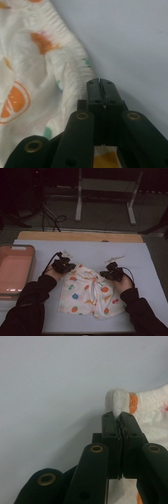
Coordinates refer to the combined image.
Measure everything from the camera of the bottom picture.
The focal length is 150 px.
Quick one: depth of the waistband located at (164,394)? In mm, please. 139 mm.
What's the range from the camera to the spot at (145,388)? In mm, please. 164 mm.
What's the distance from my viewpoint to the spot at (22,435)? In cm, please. 14.6 cm.
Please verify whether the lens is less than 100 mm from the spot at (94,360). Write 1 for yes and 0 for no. 0
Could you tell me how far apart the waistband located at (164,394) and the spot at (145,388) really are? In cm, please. 2.8 cm.
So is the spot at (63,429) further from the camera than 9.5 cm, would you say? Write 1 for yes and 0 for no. 1
